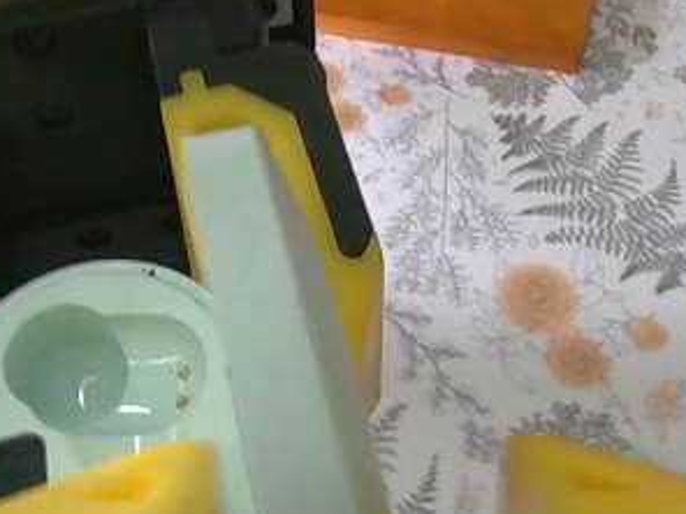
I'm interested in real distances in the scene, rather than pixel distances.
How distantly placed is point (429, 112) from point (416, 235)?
10.0cm

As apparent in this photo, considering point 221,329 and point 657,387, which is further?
point 657,387

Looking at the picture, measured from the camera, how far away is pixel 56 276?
0.122 m

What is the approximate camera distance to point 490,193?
1.714 ft

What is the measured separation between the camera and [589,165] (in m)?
0.529

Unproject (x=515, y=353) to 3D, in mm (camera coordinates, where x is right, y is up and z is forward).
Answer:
(86, -47, 457)

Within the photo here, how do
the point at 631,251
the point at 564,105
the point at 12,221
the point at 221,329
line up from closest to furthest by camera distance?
the point at 221,329, the point at 12,221, the point at 631,251, the point at 564,105

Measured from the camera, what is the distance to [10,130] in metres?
0.158

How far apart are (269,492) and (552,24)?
560mm

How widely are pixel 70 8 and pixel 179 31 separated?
20 mm

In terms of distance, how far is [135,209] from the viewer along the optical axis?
17.8cm

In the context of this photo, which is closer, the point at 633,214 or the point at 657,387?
the point at 657,387

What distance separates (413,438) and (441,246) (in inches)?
4.49

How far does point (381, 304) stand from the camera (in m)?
0.132

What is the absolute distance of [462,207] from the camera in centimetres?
51.8

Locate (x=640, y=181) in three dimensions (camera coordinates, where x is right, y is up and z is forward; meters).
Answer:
(0.171, 0.044, 0.518)

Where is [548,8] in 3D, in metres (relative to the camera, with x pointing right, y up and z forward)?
(0.139, 0.169, 0.598)

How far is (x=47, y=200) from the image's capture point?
17.2cm

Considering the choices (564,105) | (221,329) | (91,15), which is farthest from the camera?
(564,105)

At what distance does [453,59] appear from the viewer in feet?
1.964

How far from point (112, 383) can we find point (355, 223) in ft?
0.131

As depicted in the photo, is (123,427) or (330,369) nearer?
(330,369)

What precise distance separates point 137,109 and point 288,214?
8.0cm
